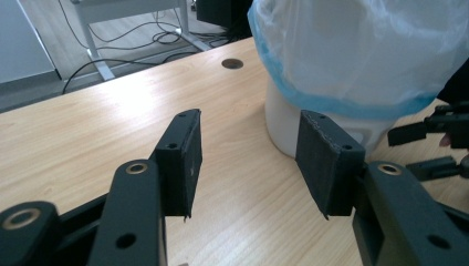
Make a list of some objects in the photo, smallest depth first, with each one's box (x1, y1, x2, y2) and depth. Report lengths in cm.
1. white plastic bag: [248, 0, 469, 126], 19.8 cm
2. white trash bin: [264, 79, 395, 157], 31.4 cm

